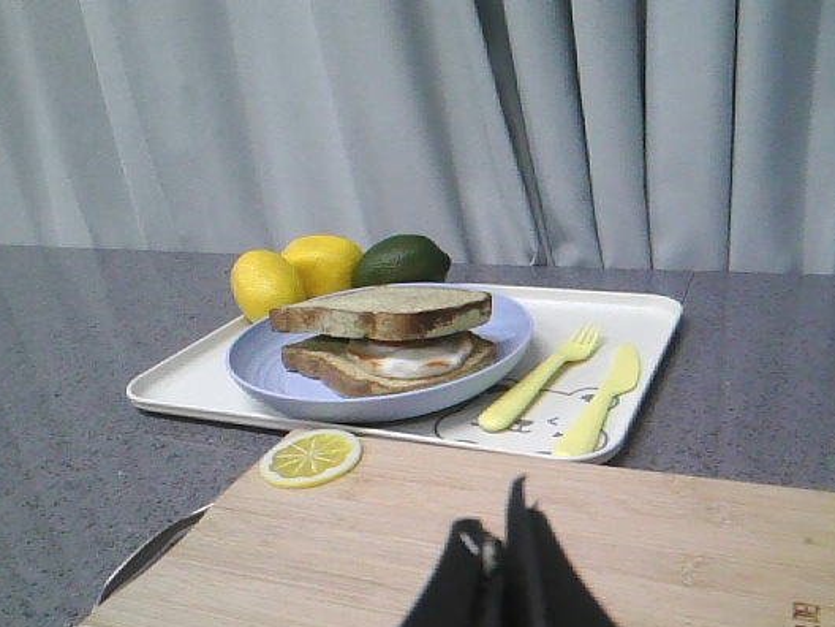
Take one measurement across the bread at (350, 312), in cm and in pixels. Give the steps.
True size ≈ 16.2 cm
Opposite edges: (271, 312), (491, 312)
Size in the image = 491 - 271 = 220 px
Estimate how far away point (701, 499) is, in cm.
39.3
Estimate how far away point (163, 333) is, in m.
0.703
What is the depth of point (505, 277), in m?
0.771
